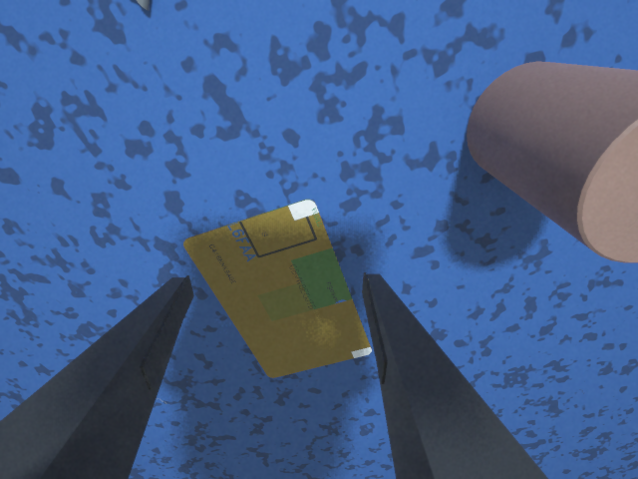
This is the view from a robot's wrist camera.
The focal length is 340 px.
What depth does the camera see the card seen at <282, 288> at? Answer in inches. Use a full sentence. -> The depth of the card seen at <282, 288> is 5.6 inches.
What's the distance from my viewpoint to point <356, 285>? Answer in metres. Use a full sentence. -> The range from the camera to point <356, 285> is 0.143 metres.
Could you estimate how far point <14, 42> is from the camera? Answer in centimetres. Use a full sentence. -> Point <14, 42> lies at roughly 9.7 centimetres from the camera.
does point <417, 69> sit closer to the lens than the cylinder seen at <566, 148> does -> No.
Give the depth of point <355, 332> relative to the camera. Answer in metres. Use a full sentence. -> In this image, the depth of point <355, 332> is roughly 0.156 metres.
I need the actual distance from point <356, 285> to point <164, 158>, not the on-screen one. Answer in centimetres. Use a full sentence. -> The straight-line distance between point <356, 285> and point <164, 158> is 8.7 centimetres.
